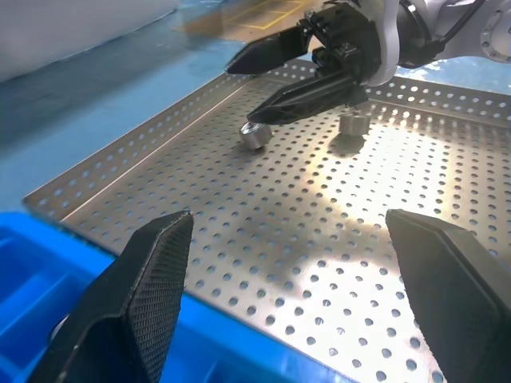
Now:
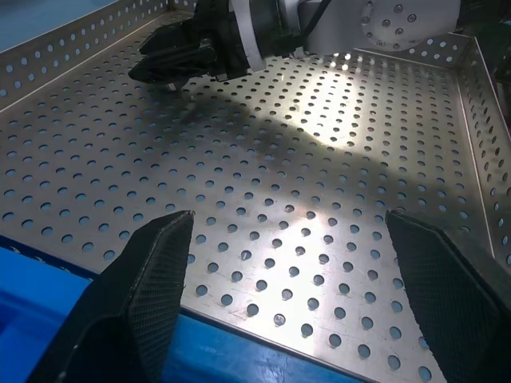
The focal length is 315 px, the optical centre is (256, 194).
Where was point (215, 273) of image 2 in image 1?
[301, 318]
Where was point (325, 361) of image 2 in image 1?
out of view
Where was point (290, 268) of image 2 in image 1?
[366, 320]
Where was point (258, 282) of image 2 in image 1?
[337, 330]
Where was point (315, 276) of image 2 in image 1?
[389, 330]
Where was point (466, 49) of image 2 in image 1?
out of view
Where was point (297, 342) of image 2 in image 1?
out of view
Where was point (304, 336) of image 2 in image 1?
out of view
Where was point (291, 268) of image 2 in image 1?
[366, 320]
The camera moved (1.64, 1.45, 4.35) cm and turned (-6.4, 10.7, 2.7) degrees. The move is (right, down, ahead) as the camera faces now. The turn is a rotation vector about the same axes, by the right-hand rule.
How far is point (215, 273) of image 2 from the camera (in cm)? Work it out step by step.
In image 1: (301, 318)
Lens distortion: small
Corrected for the turn = (301, 318) rotated by (6.4, -10.7, -2.7) degrees = (246, 277)
Parallax in x = 246 - 215 = 31 px
Pixels from centre = 246 - 256 = -10 px
Depth = (focal length * move right - pixels from centre * move ahead) / parallax = (315 * 1.64 - (-10) * 4.35) / 31 = (516.6 - (-43.5)) / 31 = 560.1 / 31 = 18.1 cm
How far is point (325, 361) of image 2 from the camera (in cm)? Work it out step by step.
In image 1: out of view, so can't triangulate
Depth ~ 15.3 cm
